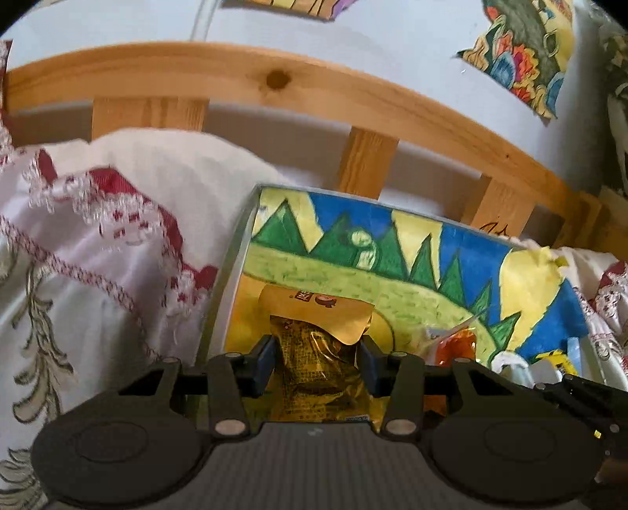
Query: What's the distance from my viewpoint to the crinkled gold snack packet located at (314, 380)? Reply in plain English.
Result: Estimated at 13.6 cm.
Query: The slatted wooden headboard located at (353, 94) — depth? Reply in plain English.
Result: I'd say 22.6 cm.
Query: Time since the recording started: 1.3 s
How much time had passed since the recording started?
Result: 1.3 s
Query: Which of the two, the point at (305, 64) or the point at (304, 128), is further from the camera? Reply in plain English.
Result: The point at (304, 128) is more distant.
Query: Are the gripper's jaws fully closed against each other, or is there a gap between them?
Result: There is a gap between them
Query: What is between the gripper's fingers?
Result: A shiny gold packet
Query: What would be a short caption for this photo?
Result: Gripper with a gold packet over a painted box
